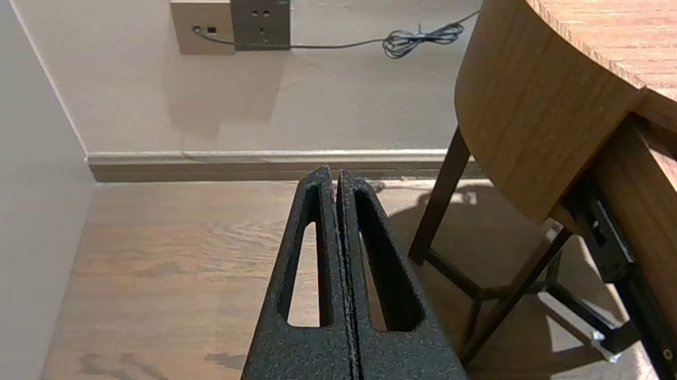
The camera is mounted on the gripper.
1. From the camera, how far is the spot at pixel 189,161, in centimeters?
~84.9 centimeters
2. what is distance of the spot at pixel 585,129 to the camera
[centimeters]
~34.0 centimeters
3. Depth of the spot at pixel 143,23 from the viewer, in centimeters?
~63.9 centimeters
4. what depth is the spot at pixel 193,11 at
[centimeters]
~63.2 centimeters
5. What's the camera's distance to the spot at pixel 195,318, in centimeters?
~71.3 centimeters
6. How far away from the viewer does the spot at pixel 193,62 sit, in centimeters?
~69.6 centimeters
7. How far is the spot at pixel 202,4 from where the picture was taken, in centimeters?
~62.6 centimeters
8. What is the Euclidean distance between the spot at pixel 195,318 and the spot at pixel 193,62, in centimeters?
~38.7 centimeters
